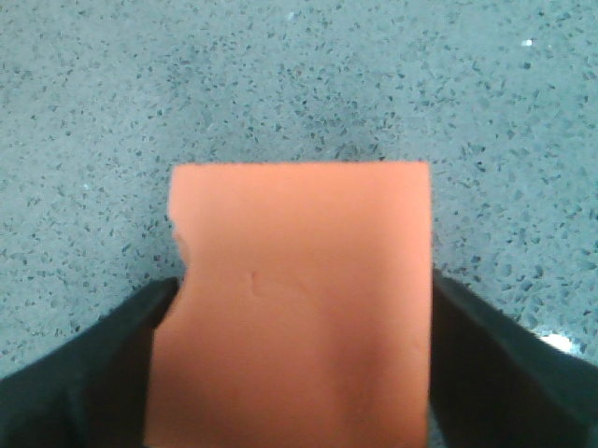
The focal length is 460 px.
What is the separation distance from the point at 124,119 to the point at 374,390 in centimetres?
14.2

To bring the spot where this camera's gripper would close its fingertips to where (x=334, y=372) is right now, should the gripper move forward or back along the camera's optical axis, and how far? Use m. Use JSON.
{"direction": "back", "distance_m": 0.029}

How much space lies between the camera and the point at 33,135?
0.19 m

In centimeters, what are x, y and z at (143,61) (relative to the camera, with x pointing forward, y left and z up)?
(18.5, 6.2, 5.8)

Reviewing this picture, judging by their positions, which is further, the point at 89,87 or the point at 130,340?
the point at 89,87

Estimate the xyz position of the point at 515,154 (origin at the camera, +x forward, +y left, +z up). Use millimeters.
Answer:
(149, -69, 16)

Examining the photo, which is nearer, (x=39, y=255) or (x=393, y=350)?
(x=393, y=350)

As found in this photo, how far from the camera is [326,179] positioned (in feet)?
0.31

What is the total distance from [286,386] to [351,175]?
0.143 feet

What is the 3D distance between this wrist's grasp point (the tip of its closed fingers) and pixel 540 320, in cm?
7.3

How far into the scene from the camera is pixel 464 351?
0.300ft

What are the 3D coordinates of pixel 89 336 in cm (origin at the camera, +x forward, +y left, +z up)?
(8.6, 3.9, -2.4)

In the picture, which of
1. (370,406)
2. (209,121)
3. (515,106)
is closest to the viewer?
(370,406)

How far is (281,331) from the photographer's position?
0.293 ft

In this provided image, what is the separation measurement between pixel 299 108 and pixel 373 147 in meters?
0.03

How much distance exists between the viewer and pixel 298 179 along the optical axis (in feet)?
0.32

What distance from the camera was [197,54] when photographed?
18.2cm

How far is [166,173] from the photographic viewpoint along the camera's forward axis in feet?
0.56

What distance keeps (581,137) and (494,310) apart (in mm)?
84

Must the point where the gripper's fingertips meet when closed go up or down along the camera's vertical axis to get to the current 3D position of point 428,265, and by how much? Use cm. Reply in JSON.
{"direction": "up", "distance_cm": 2.1}

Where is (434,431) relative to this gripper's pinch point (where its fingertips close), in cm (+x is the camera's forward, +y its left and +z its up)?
(1.7, -3.9, -3.2)

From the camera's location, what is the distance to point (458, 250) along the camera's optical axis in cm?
14.5

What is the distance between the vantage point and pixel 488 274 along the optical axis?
0.14 m

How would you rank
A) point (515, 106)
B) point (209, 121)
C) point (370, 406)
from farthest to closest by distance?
point (209, 121), point (515, 106), point (370, 406)

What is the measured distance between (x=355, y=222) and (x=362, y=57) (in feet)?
0.31

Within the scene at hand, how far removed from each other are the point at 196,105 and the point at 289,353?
116 mm
